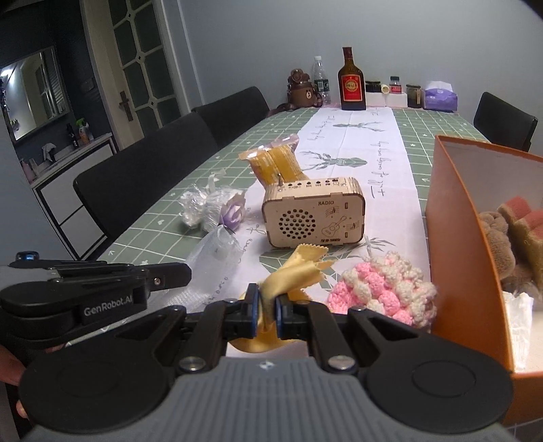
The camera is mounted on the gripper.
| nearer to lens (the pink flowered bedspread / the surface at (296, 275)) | no pink flowered bedspread visible |
